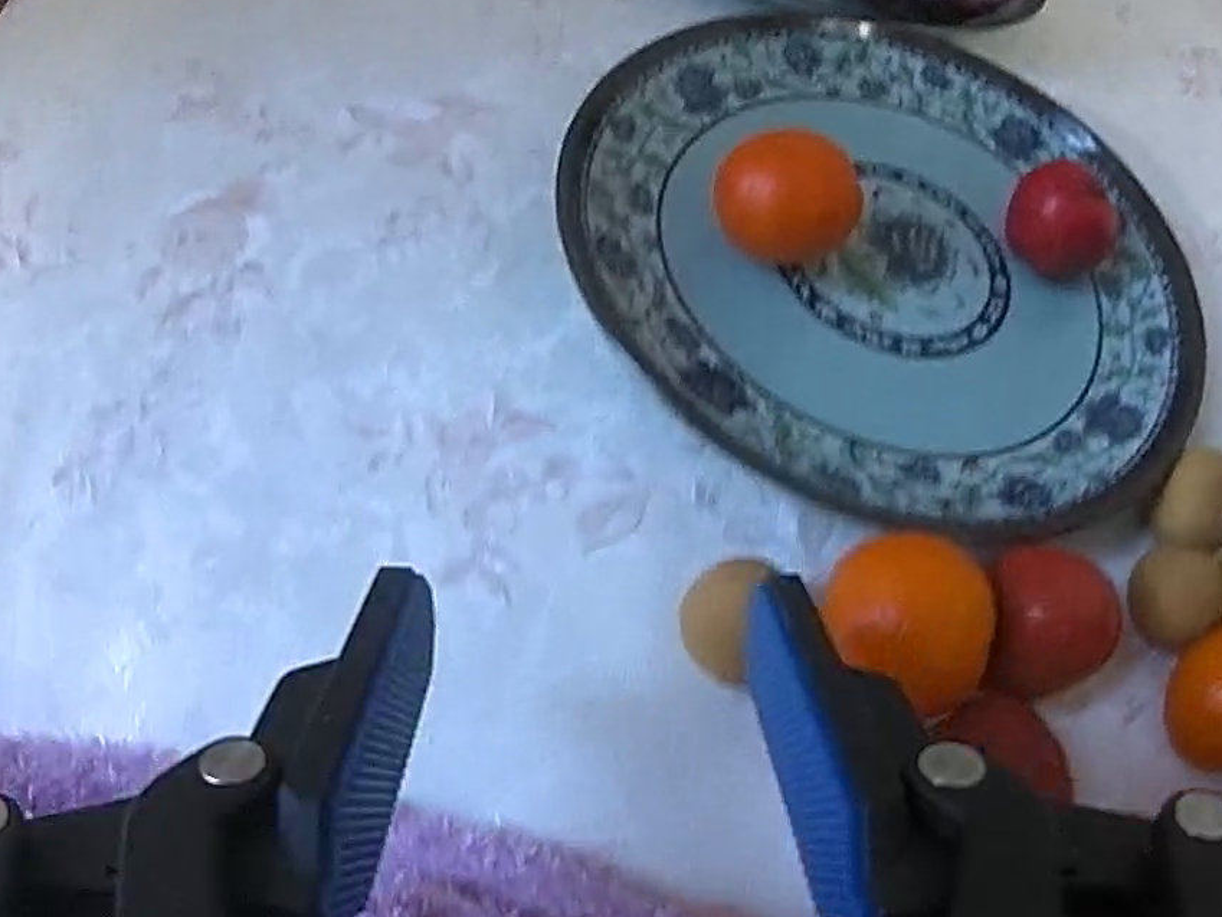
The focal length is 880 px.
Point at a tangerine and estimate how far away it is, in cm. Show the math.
Location: (790, 200)
Edge pixels: (715, 219), (857, 175)
Span in the image = sqrt((857 - 715)^2 + (219 - 175)^2) = 149 px
Real span ≈ 3.5 cm
Depth = focal length * real span / span in the image = 880 * 3.5 / 149 = 20.7 cm
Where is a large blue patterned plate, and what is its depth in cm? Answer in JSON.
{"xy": [919, 382], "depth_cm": 19.5}
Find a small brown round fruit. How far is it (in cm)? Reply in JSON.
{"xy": [1175, 590], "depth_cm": 15.2}
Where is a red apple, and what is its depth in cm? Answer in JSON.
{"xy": [1062, 226], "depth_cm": 19.9}
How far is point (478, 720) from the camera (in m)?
0.152
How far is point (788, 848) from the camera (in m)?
0.140
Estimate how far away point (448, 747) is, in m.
0.149
